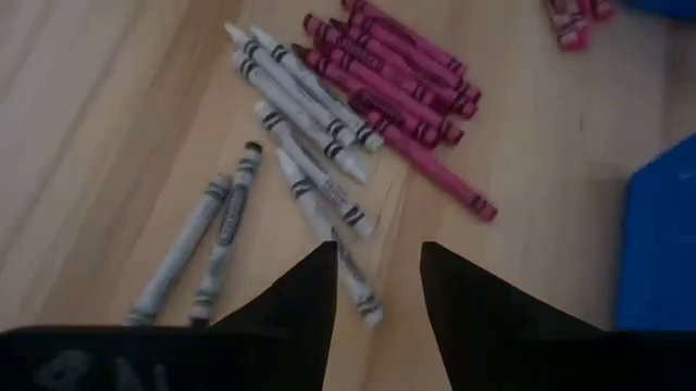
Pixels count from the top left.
- Which way would a fan aimed from the silvery crayon located at <365, 302> at the silvery-grey crayon located at <144, 313> push the air, right or left as seen by the camera?
- left
- Seen from the wrist camera, if the arm fetches the silvery-grey crayon located at <144, 313> and brings it back to the gripper's starting point, is the trip back a move to the left?
- no
- Horizontally speaking, is the silvery crayon located at <365, 302> between the grey crayon located at <252, 72> and the right edge of the image?
- yes
- Suppose the wrist-camera picture is spun 180 degrees. Of the grey crayon located at <252, 72> or the silvery crayon located at <365, 302>, which ends up closer to the image's top?
- the silvery crayon
- Calling sorted(objects, key=lambda o: o.y) on pixel coordinates with y pointing down, which is first, the grey crayon located at <252, 72> or the silvery-grey crayon located at <144, 313>?
- the grey crayon
